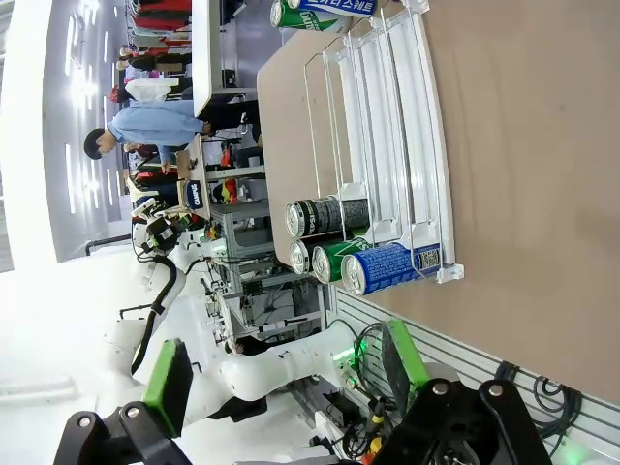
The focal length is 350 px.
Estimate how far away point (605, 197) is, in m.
0.242
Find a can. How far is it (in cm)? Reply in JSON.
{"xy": [384, 266], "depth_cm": 39.9}
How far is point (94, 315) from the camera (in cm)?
324.2
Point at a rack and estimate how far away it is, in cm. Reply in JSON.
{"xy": [384, 113], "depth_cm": 51.0}
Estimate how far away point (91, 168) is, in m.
4.859
